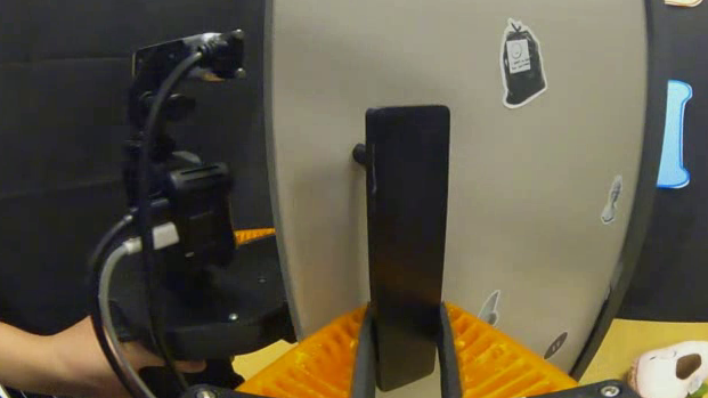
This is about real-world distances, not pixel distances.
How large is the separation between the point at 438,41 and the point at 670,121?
0.877 m

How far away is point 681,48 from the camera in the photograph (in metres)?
0.561

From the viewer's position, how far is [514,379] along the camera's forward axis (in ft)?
0.294

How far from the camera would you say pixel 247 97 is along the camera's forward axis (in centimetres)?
80.8

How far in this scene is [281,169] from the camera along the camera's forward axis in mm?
122

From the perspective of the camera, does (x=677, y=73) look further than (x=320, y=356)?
Yes

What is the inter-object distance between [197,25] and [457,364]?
83.1 cm

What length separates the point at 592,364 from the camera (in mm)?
538

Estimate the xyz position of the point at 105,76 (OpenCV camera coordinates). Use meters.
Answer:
(-0.520, -0.247, 0.581)

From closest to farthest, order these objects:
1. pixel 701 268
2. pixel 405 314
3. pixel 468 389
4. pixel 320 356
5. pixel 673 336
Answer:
pixel 468 389
pixel 320 356
pixel 405 314
pixel 673 336
pixel 701 268

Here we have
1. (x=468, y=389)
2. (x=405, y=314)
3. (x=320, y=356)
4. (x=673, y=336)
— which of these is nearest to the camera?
(x=468, y=389)

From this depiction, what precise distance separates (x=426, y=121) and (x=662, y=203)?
2.993ft

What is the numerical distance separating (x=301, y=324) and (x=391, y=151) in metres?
0.089

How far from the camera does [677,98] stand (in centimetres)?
59.8

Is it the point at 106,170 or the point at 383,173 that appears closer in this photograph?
the point at 383,173

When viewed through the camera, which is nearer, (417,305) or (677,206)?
(417,305)

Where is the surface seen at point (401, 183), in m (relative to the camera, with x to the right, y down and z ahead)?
(0.016, -0.006, 0.118)

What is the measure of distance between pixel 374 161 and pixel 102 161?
74.7 centimetres

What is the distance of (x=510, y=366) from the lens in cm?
9.7

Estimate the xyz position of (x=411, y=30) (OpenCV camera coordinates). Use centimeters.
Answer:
(2.2, -7.8, 13.4)

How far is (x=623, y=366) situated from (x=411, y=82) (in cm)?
73.9

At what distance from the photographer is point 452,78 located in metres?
0.149

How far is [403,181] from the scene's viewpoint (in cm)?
11.8
